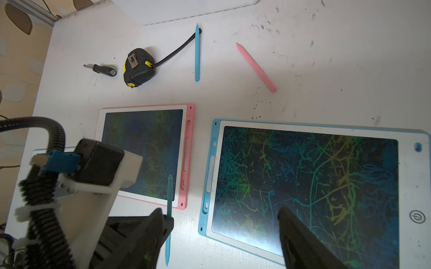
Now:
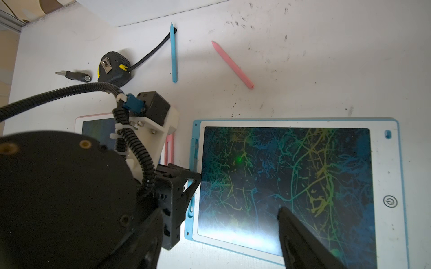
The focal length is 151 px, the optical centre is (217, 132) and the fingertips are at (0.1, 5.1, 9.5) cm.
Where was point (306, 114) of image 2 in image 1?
[329, 121]
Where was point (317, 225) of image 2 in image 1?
[336, 233]
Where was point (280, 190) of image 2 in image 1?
[298, 195]
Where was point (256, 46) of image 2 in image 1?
[281, 50]
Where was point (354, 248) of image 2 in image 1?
[375, 261]
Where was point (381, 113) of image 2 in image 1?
[411, 125]
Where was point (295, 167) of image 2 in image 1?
[315, 172]
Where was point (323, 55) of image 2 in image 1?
[350, 62]
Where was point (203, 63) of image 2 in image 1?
[226, 63]
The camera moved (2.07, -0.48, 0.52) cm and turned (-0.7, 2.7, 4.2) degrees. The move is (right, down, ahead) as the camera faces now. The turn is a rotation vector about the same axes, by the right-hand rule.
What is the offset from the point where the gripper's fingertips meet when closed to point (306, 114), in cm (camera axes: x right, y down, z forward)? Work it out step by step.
Same point in image 1: (329, 121)
Lens distortion: small, but non-square pixels can throw off triangulation
Depth by eye ≈ 21.8 cm
Right of the camera ≈ 12.8 cm
Down from the camera ≈ -2.4 cm
Offset = (right, down, depth) - fingertips = (12.8, -2.4, 21.8) - (0.1, 5.1, 9.5) = (12.7, -7.5, 12.3) cm
Would closing now pinch that exact spot? no
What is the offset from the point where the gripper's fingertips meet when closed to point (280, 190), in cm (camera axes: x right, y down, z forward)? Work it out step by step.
Same point in image 1: (298, 195)
Lens distortion: small
Corrected for the turn = (298, 195) rotated by (0.7, -2.7, -4.2) degrees = (293, 186)
Parallax in x = 293 - 280 = 13 px
Pixels from centre = 293 - 217 = 76 px
Depth = (focal length * move right - pixels from centre * move ahead) / parallax = (151 * 2.07 - 76 * 0.52) / 13 = (312.57 - 39.52) / 13 = 273.05 / 13 = 21.0 cm
Right of the camera ≈ 8.8 cm
Down from the camera ≈ 7.6 cm
Offset = (right, down, depth) - fingertips = (8.8, 7.6, 21.0) - (0.1, 5.1, 9.5) = (8.7, 2.5, 11.5) cm
Would closing now pinch that exact spot? no
